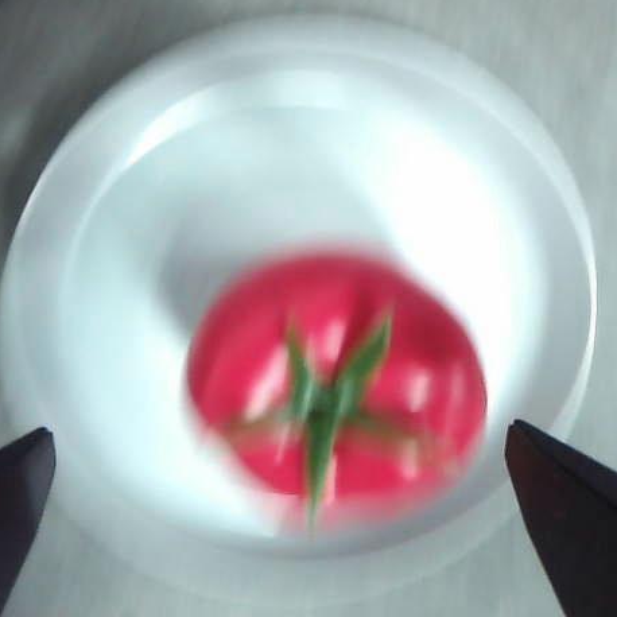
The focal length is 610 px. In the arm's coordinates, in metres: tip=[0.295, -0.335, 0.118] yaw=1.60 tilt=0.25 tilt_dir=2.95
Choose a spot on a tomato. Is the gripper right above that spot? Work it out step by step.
Tomato: at (337, 380)
Spot straight below the gripper: (281, 401)
Error right in the picture: about 0.014 m
Error up in the picture: about 0.005 m
Picture right, in the arm's axes = (cos(yaw), sin(yaw)) = (cos(1.60), sin(1.60)) = (-0.029, 1.000)
Picture up, in the arm's axes = (-sin(yaw), cos(yaw)) = (-1.000, -0.029)
Move = error right * picture right + error up * picture up = 0.014 * (-0.029, 1.000) + 0.005 * (-1.000, -0.029) = (-0.005, 0.014) m
Target = tip + move = (0.295, -0.335) + (-0.005, 0.014) = (0.290, -0.321) m
Distance to move = sqrt((-0.005)^2 + 0.014^2) = 0.015 m
Lined up (within 0.02 m)? 0.015 < 0.02, so yes
